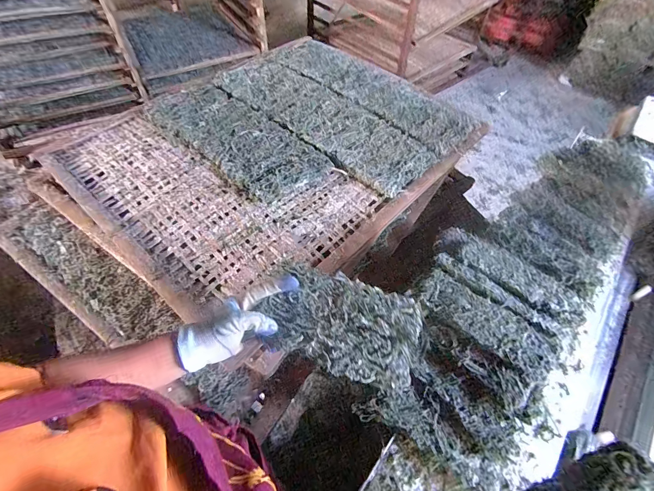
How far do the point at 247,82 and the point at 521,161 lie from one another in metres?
2.294

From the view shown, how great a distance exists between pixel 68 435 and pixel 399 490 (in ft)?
1.467

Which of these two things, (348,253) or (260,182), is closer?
(348,253)

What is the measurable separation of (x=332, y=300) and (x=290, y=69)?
0.907 metres

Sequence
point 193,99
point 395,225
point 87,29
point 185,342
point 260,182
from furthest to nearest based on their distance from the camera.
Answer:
point 87,29
point 193,99
point 395,225
point 260,182
point 185,342

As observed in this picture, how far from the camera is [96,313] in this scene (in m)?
0.663

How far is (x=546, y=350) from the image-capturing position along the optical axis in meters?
0.499

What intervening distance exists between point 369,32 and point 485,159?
1257mm

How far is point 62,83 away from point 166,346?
2404 mm

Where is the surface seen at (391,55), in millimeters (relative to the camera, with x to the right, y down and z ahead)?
(467, -1377, 2384)

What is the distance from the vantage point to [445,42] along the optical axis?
240.0cm

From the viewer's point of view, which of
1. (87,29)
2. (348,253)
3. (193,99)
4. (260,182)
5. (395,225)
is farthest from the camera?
(87,29)

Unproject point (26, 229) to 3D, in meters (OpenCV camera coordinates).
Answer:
(-0.704, -0.036, 0.773)

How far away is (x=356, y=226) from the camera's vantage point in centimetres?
72.6

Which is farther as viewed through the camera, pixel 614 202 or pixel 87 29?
pixel 87 29

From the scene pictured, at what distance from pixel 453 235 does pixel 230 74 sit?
883 mm

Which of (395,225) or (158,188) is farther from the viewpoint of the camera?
(395,225)

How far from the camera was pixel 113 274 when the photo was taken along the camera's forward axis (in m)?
0.700

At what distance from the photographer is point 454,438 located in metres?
0.500

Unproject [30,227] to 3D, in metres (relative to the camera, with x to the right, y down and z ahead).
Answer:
(-0.697, -0.042, 0.774)

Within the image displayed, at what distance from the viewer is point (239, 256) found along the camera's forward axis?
2.156 ft

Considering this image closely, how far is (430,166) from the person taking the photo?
85.1 centimetres

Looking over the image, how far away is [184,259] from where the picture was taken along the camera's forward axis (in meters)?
0.653
